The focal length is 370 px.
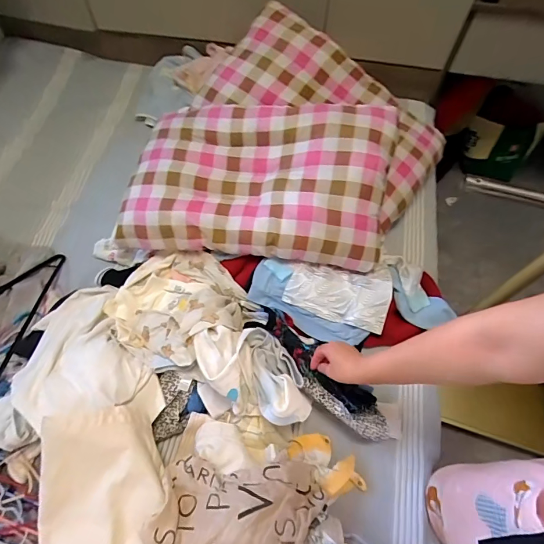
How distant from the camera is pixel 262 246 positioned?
2.528 ft

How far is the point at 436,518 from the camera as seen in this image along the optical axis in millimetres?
656

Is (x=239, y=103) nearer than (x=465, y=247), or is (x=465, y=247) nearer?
(x=239, y=103)

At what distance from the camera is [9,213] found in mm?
939

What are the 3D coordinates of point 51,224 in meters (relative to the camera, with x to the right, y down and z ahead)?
(-0.562, -0.121, 0.918)

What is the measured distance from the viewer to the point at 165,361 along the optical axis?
68.5 centimetres

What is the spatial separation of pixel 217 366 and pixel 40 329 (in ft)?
1.329

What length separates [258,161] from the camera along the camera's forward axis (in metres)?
0.811

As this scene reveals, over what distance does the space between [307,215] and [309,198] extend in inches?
1.37

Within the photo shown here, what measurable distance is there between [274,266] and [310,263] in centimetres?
8.0

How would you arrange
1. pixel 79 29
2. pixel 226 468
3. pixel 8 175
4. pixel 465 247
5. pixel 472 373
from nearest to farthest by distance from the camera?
1. pixel 472 373
2. pixel 226 468
3. pixel 8 175
4. pixel 79 29
5. pixel 465 247

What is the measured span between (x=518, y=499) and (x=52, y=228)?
1.059 m

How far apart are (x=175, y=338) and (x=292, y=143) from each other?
47.6 centimetres

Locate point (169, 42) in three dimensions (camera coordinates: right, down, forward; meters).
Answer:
(-0.319, -0.716, 1.142)

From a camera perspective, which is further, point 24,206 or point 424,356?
point 24,206

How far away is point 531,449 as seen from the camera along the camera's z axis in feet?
3.425

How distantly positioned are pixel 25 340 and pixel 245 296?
0.461 m

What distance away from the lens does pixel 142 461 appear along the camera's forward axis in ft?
1.930

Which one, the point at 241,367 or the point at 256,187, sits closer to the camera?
the point at 241,367

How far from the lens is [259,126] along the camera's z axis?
79.8 cm

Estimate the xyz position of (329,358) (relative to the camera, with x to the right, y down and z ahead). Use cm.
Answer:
(9.8, 14.8, 62.4)

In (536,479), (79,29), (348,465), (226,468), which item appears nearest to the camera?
(536,479)

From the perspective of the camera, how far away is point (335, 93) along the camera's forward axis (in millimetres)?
896
